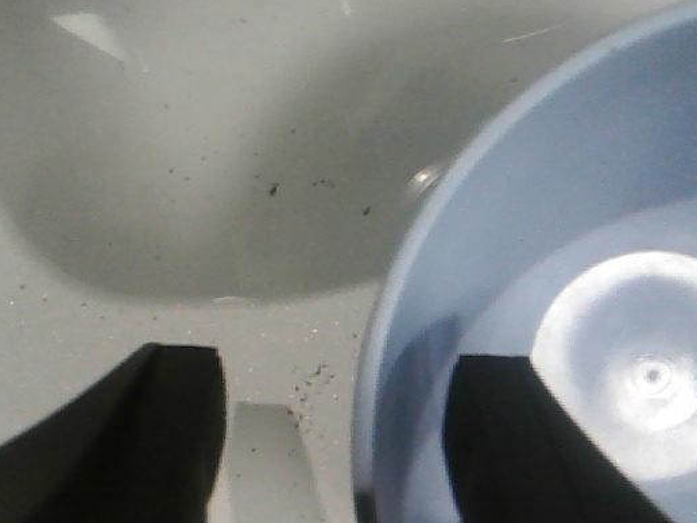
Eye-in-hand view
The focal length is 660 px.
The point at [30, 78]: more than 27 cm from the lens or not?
No.
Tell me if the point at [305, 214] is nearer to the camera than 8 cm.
No.
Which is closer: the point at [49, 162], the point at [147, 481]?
The point at [147, 481].
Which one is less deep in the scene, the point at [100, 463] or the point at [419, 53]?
The point at [100, 463].
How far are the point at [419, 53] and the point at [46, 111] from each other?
8.9 cm.
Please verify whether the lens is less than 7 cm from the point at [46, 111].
No.
